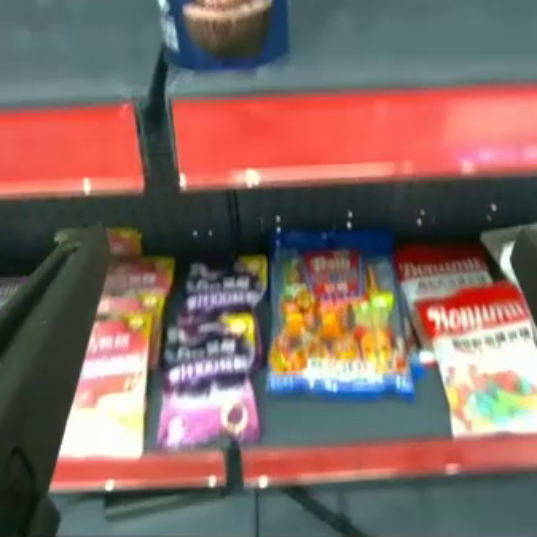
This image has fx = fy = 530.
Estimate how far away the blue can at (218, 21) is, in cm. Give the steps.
Physical size: about 5.9 cm
Edge pixels: (161, 21), (287, 21)
Apparent size = 287 - 161 = 126 px
Depth = focal length * physical size / apparent size = 530 * 5.9 / 126 = 24.8 cm
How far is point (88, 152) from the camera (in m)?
0.26
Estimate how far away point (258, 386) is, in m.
0.58
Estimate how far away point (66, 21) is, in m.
0.30
